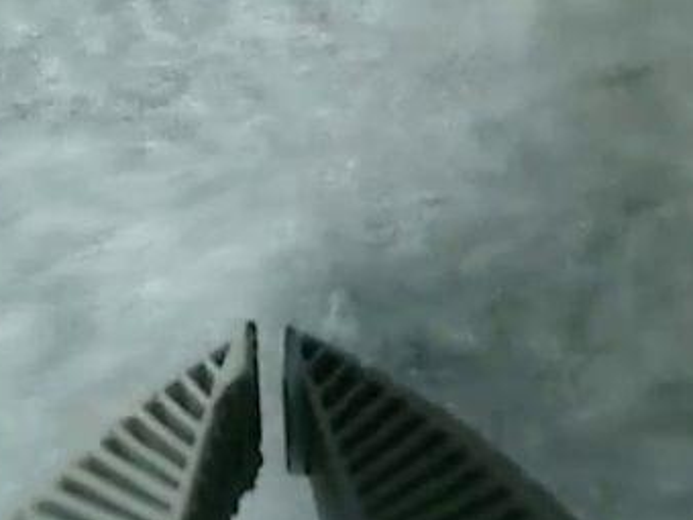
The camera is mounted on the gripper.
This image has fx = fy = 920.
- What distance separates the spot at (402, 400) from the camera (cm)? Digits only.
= 11.1
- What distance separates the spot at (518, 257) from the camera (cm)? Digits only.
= 14.7
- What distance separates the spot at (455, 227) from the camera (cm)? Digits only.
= 14.7
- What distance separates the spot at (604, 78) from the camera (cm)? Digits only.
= 14.6
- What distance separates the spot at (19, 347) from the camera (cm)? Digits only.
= 15.0
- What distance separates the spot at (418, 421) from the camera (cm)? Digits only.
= 10.8
